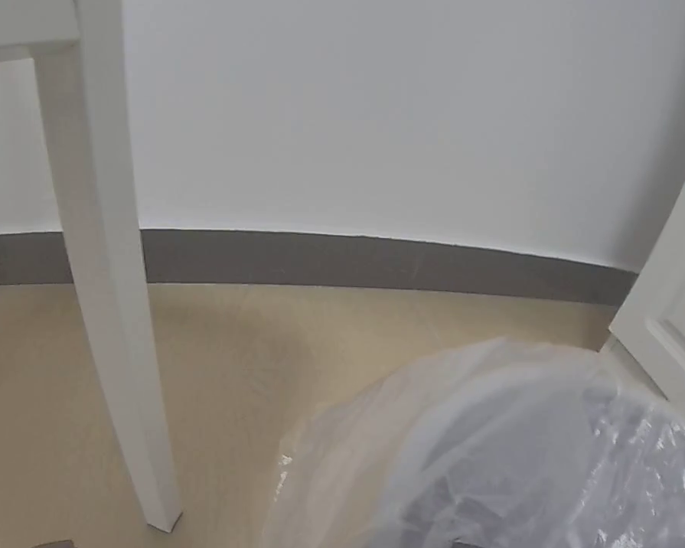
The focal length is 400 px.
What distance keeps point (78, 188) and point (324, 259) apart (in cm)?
51.5

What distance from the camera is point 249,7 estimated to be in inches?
17.42

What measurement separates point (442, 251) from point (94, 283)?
60.6cm

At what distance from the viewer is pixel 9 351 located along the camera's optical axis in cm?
39.2

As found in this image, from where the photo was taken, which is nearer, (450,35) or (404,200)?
(450,35)

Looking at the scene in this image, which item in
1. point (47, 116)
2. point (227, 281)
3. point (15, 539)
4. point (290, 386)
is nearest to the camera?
point (47, 116)

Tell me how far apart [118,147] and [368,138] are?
0.468 metres

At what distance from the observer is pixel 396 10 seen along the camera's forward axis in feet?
1.593

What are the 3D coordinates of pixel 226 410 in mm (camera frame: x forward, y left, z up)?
(405, 126, -150)

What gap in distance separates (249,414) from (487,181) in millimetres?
513

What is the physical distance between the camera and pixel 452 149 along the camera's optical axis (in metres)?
0.605

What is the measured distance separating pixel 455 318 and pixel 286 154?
1.233 feet

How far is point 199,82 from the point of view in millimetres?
472

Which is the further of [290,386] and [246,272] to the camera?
[246,272]

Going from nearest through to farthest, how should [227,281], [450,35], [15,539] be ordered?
[15,539]
[450,35]
[227,281]

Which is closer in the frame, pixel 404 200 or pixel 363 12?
pixel 363 12

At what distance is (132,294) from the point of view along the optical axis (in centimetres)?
16.9

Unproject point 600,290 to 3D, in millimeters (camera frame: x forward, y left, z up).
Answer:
(834, -578, -16)

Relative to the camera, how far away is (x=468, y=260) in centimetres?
71.1

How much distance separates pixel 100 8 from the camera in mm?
106

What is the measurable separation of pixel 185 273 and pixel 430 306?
41.2cm

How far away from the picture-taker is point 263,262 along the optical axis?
2.030 ft

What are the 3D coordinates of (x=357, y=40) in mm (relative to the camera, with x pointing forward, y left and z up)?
(496, -30, 303)
